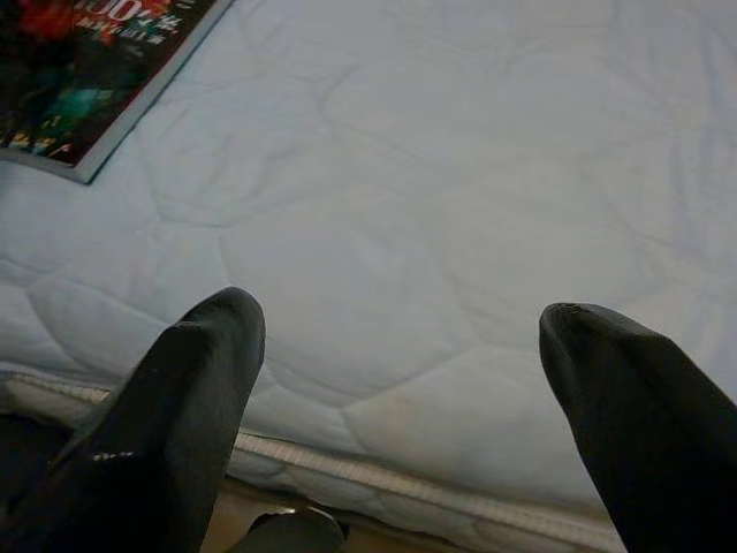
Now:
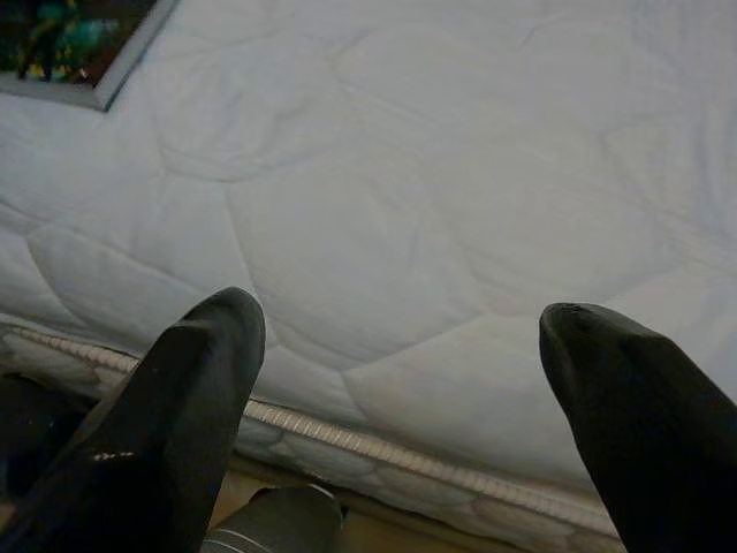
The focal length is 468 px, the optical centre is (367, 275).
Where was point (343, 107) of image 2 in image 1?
[331, 146]
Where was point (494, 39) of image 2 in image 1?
[475, 70]
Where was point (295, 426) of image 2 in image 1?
[297, 459]
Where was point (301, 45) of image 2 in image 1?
[287, 85]
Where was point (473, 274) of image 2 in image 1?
[464, 307]
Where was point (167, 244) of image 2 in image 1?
[164, 290]
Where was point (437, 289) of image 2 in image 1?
[429, 324]
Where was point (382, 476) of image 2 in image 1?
[385, 503]
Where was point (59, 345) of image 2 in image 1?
[61, 389]
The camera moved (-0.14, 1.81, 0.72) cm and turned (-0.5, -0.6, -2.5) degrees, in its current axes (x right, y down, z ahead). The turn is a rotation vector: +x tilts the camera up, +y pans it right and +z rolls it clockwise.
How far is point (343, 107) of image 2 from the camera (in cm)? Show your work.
Match in image 1: (331, 146)
Lens distortion: small
Corrected for the turn = (331, 146) rotated by (0.5, 0.6, 2.5) degrees = (342, 140)
Shift in y = 140 - 107 = 33 px
Pixels from centre = 140 - 275 = -135 px
Depth = (focal length × move down - pixels from centre × move ahead) / shift = (468 × 1.81 - (-135) × 0.72) / 33 = (847.08 - (-97.2)) / 33 = 944.28 / 33 = 28.6 cm
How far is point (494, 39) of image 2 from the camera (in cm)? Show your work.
Match in image 1: (475, 70)
Lens distortion: small
Corrected for the turn = (475, 70) rotated by (0.5, 0.6, 2.5) degrees = (490, 70)
Shift in y = 70 - 39 = 31 px
Pixels from centre = 70 - 275 = -205 px
Depth = (focal length × move down - pixels from centre × move ahead) / shift = (468 × 1.81 - (-205) × 0.72) / 31 = (847.08 - (-147.6)) / 31 = 994.68 / 31 = 32.1 cm
